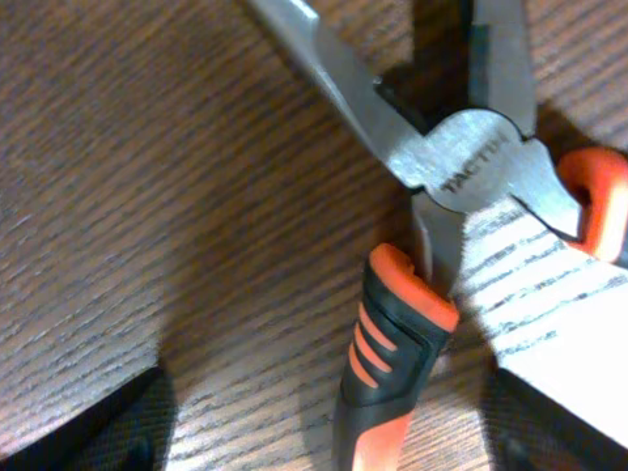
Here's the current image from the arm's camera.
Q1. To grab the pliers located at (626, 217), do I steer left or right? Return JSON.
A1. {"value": "right"}

